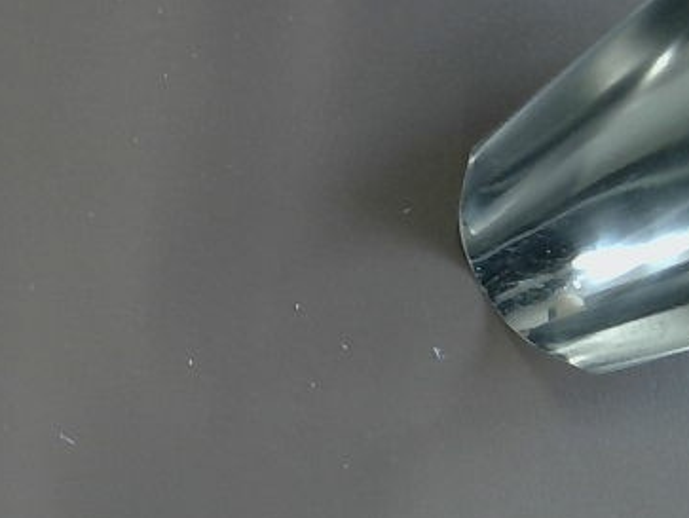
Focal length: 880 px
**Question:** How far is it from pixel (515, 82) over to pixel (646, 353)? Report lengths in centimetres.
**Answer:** 8.7 centimetres.

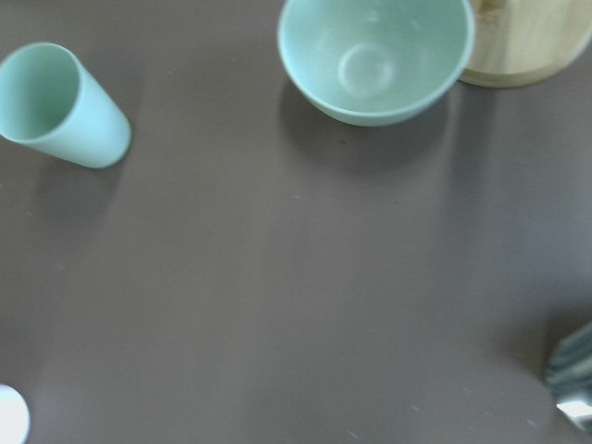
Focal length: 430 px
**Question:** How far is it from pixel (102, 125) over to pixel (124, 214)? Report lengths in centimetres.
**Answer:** 7.6 centimetres.

